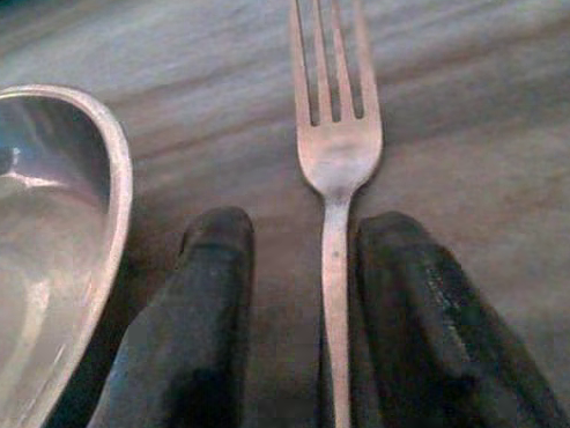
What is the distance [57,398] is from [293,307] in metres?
0.047

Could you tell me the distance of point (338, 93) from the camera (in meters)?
0.136

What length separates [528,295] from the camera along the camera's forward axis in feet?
0.274

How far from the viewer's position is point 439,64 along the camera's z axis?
0.432ft

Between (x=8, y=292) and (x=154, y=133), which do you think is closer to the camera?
(x=8, y=292)

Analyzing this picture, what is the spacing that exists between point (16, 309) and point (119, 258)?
0.070 meters

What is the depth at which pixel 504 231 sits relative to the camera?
3.69 inches

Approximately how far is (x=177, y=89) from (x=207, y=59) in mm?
17

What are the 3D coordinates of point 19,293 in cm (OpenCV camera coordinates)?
(-7.6, 2.3, 13.0)

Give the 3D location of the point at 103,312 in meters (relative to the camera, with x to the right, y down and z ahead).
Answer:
(-0.027, 0.015, 0.070)

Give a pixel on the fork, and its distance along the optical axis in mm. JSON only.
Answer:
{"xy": [335, 156], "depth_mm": 119}

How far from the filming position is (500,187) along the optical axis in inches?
4.01

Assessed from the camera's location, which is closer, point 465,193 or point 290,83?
point 465,193

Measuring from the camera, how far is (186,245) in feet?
0.302

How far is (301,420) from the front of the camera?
3.32 inches

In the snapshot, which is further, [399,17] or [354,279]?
[399,17]

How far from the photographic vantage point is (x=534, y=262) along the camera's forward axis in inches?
3.47

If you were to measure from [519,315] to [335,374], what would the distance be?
0.112ft
